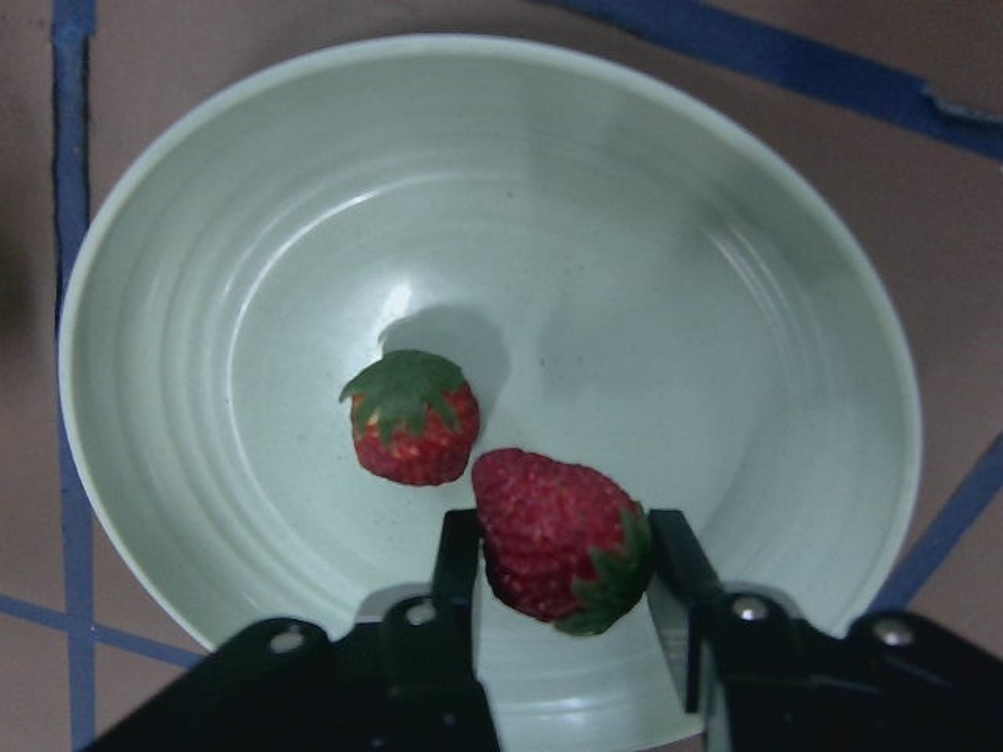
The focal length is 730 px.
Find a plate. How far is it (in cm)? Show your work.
Position in the image: (660, 314)
Edges: (61, 349), (899, 326)
Size in the image = sqrt((899 - 61)^2 + (349 - 326)^2) = 838 px
Actual size: about 18.0 cm
Depth = focal length * actual size / size in the image = 730 * 18.0 / 838 = 15.7 cm
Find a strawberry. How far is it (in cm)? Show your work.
Position in the image: (566, 533)
Edges: (481, 525), (651, 568)
Size in the image = sqrt((651 - 481)^2 + (568 - 525)^2) = 175 px
Actual size: about 3.4 cm
Depth = focal length * actual size / size in the image = 730 * 3.4 / 175 = 14.2 cm
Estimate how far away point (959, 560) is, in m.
0.201
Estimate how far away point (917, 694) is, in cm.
9.4
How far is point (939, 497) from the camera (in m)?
0.192
